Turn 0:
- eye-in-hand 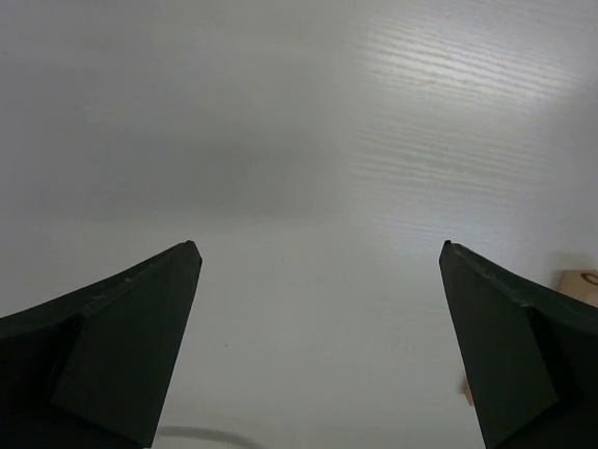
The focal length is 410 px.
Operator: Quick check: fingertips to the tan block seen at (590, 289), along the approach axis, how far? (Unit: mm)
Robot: 54 mm
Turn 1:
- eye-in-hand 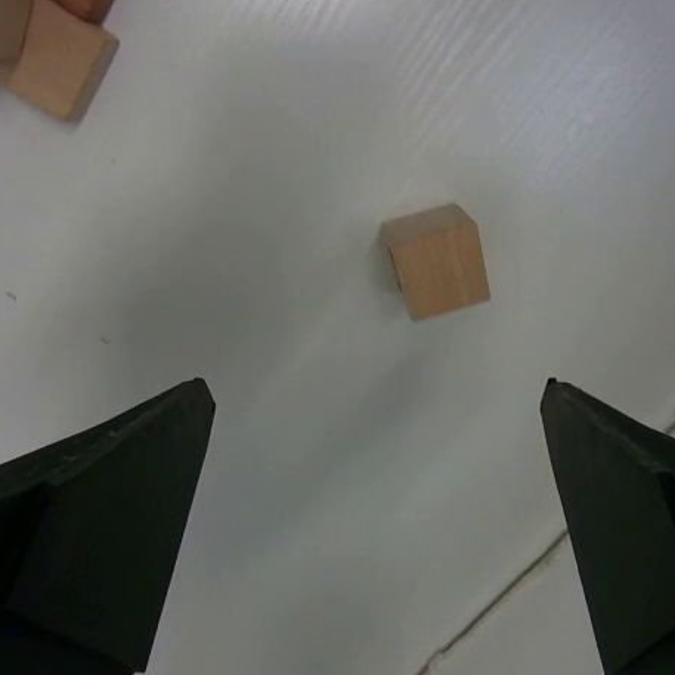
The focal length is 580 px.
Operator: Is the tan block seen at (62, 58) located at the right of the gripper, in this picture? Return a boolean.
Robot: false
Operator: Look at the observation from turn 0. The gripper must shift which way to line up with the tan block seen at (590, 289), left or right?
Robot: right
